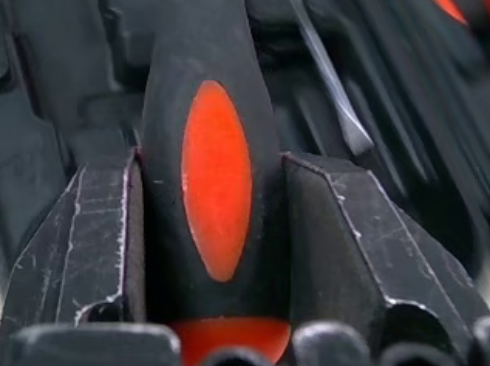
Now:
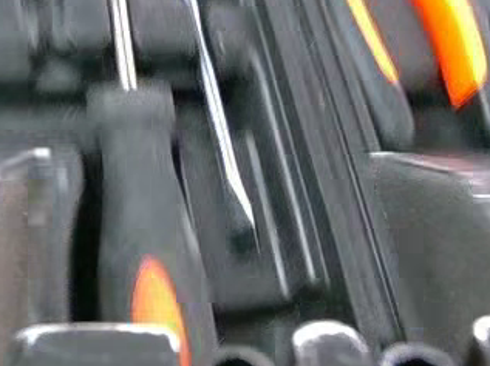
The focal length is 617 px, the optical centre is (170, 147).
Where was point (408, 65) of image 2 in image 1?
[471, 8]
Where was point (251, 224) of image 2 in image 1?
[371, 144]
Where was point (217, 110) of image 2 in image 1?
[325, 64]
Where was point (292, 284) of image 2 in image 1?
[408, 186]
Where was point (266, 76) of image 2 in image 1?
[359, 32]
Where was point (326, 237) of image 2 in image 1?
[428, 144]
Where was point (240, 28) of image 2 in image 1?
out of view
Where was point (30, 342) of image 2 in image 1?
on the gripper
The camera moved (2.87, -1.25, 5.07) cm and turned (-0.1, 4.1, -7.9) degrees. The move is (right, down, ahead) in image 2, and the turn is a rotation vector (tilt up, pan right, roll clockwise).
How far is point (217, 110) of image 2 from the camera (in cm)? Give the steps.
Same point in image 1: (325, 64)
Lens distortion: small
Without the rotation = (325, 64) rotated by (0.1, -4.1, 7.9) degrees = (289, 83)
Disparity in x = 289 − 217 = 72 px
Pixels from centre = 289 − 170 = 119 px
Depth = (focal length × move right − pixels from centre × move ahead) ÷ disparity = (617 × 2.87 − 119 × 5.07) ÷ 72 = (1770.79 − 603.33) ÷ 72 = 1167.46 ÷ 72 = 16.2 cm
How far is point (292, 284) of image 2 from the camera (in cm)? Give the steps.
Same point in image 1: (408, 186)
Lens distortion: small
Without the rotation = (408, 186) rotated by (0.1, -4.1, 7.9) degrees = (351, 213)
Disparity in y = 213 − 284 = -71 px
Pixels from centre = 213 − 147 = 66 px
Depth = (focal length × move down − pixels from centre × move ahead) ÷ disparity = (617 × (-1.25) − 66 × 5.07) ÷ (-71) = (-771.25 − 334.62) ÷ (-71) = -1105.87 ÷ (-71) = 15.6 cm
